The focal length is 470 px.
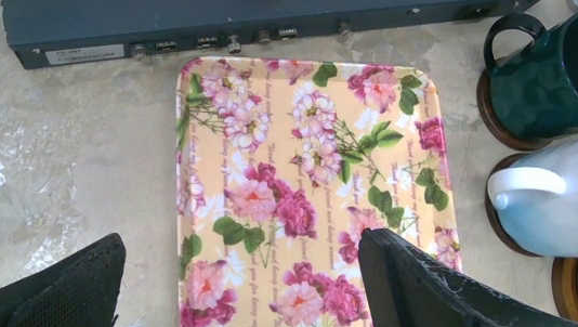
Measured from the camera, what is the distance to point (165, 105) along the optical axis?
0.337 meters

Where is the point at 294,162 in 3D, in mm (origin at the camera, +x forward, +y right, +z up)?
(353, 4, 0)

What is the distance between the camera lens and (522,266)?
397 mm

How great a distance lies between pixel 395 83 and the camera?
395mm

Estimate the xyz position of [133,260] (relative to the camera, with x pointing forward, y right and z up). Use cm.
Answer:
(30.8, -10.4, -6.5)

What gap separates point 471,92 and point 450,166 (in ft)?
0.244

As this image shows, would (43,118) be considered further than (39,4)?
Yes

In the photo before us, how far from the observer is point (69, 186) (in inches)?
12.05

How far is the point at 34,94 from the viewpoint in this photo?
0.312 meters

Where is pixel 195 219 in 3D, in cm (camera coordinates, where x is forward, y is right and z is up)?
(32.4, -6.6, -3.9)

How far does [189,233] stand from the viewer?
1.041ft

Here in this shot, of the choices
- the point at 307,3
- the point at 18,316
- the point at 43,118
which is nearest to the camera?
the point at 18,316

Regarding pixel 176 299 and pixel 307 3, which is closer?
pixel 176 299

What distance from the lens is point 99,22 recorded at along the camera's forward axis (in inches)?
11.46

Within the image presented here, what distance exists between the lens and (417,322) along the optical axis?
99 mm

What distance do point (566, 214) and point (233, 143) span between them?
23.7 cm

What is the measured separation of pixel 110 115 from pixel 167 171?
56mm

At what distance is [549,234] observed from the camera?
0.344 metres

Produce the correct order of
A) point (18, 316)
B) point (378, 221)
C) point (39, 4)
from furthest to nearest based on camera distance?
1. point (378, 221)
2. point (39, 4)
3. point (18, 316)

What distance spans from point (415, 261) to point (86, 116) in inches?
10.86

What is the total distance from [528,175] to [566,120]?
0.084 meters

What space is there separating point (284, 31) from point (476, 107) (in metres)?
0.191

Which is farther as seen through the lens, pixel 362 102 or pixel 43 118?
pixel 362 102
